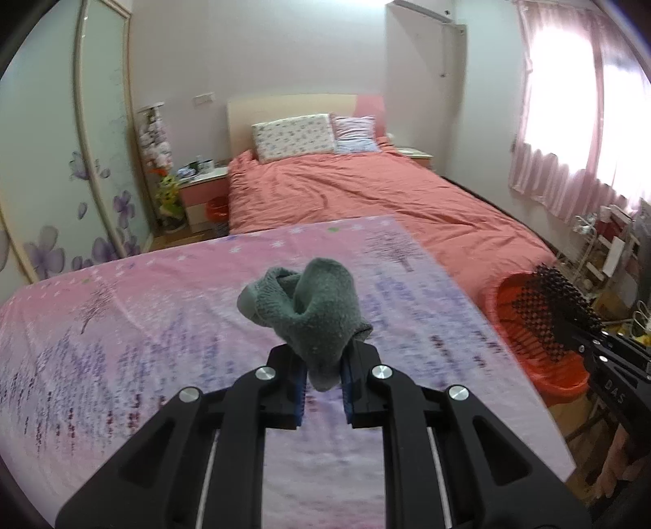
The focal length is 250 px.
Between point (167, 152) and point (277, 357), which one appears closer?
point (277, 357)

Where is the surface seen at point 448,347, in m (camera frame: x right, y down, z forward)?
(0.156, 0.103, 0.275)

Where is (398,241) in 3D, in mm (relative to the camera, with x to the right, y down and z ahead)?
(142, -45, 460)

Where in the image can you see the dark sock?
(549, 309)

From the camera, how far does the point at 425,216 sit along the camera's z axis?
1.14m

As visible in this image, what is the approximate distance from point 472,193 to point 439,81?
4.873 ft

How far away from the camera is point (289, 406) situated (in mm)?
66

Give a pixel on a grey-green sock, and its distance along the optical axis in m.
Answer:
(313,318), 0.083 m

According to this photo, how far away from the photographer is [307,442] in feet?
0.63

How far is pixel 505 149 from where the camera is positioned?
2003mm

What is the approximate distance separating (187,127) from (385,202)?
6.079 feet

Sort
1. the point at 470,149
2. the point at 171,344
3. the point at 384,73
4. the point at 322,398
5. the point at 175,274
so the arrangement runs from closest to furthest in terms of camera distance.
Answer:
the point at 322,398, the point at 171,344, the point at 175,274, the point at 384,73, the point at 470,149

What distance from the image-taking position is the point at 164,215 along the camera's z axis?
1.95 metres

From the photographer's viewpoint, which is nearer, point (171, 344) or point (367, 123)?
point (171, 344)

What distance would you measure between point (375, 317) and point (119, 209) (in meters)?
1.94

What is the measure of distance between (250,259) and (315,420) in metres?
0.29

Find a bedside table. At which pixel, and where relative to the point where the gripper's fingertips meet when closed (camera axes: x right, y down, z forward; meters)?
(202,185), offset (-0.987, -0.679, 1.642)

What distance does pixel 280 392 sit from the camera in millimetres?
72

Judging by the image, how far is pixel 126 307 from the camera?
0.32 meters

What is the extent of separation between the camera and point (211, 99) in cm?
167.4
